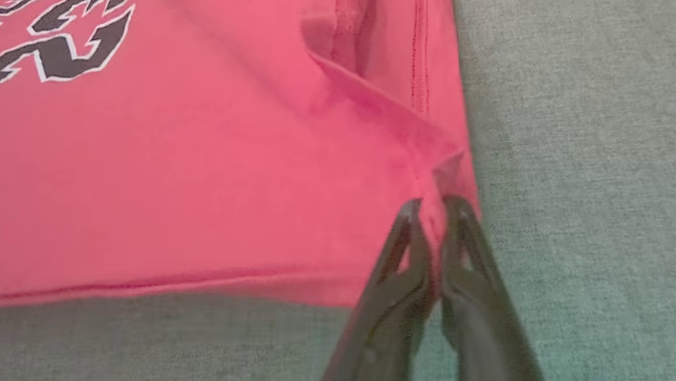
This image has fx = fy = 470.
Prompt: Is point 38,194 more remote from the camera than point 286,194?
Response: Yes.

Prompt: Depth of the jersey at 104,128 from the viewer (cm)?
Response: 20.6 centimetres.

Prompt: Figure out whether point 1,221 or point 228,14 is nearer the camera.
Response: Point 1,221.

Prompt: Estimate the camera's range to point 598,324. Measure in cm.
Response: 13.8 centimetres.

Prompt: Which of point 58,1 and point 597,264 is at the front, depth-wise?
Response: Point 597,264.

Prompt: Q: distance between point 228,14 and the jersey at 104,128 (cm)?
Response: 7.7 centimetres.

